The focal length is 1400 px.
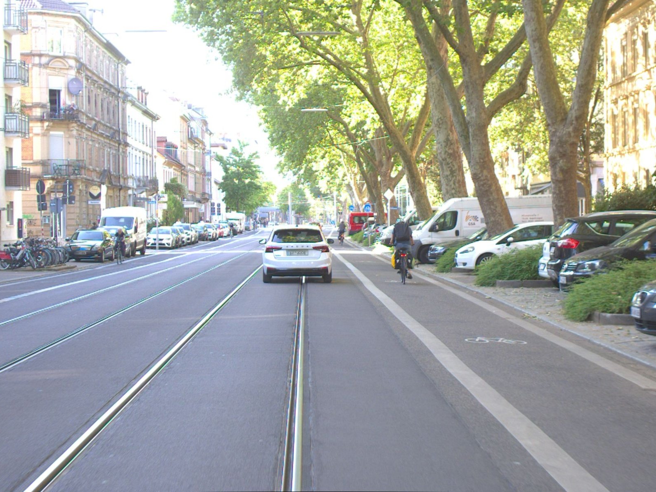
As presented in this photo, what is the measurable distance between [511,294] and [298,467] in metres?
20.4

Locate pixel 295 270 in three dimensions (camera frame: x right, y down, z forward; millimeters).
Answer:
(-773, 590, 33771)

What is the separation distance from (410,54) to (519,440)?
6205 cm

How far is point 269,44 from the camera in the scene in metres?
63.3

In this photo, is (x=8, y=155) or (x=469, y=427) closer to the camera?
(x=469, y=427)

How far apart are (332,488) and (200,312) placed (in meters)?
14.7

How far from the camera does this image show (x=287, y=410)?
1114cm

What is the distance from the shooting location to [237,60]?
64177 mm

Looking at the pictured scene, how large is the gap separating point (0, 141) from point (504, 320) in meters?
49.9

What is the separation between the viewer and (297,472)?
8.52 metres

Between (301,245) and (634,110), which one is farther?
(634,110)

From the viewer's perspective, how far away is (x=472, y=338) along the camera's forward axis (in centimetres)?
1839

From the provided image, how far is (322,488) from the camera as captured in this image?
7.78 meters

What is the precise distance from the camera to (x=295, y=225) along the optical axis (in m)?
34.2

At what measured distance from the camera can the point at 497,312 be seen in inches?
940

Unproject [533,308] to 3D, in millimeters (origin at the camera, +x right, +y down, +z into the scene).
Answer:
(3657, 1106, 25092)

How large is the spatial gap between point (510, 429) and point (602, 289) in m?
12.5

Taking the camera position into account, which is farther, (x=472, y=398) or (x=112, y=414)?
(x=472, y=398)

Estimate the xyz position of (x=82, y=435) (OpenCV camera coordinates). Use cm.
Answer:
(-170, 131, 975)

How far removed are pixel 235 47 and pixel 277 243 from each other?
1215 inches

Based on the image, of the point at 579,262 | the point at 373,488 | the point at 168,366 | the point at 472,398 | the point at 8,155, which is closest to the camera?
the point at 373,488

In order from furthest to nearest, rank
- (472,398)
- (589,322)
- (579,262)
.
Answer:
1. (579,262)
2. (589,322)
3. (472,398)

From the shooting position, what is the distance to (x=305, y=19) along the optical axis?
6399 cm
